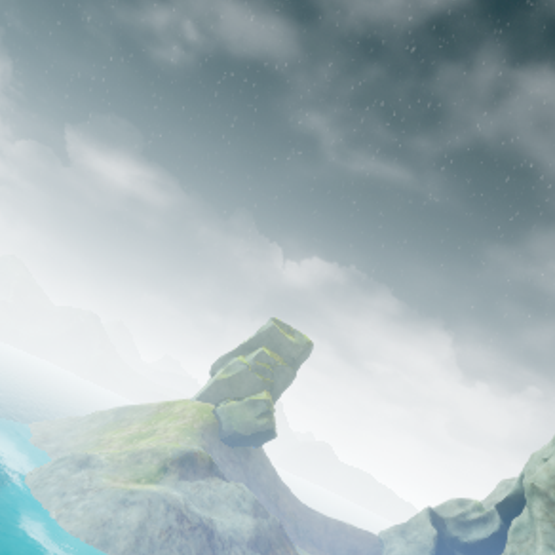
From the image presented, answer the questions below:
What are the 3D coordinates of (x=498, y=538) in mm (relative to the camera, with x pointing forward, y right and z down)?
(61643, 22205, 27001)

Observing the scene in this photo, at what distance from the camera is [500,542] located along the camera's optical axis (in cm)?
6178

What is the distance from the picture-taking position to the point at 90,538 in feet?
124

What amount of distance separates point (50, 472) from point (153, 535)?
11.5 metres

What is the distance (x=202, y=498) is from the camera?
47528 mm

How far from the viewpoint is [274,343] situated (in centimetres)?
7668

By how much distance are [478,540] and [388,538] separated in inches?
346

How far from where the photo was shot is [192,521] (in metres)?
42.5

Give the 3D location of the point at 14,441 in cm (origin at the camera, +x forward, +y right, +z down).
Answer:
(6192, -2923, 1833)

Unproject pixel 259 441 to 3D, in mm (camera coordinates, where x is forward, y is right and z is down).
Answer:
(69516, -2268, 19723)

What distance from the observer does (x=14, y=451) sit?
196ft

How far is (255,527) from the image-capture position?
1855 inches

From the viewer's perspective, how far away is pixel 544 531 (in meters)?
46.7

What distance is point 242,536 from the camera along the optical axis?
45.3 meters

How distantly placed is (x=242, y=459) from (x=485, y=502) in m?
28.6
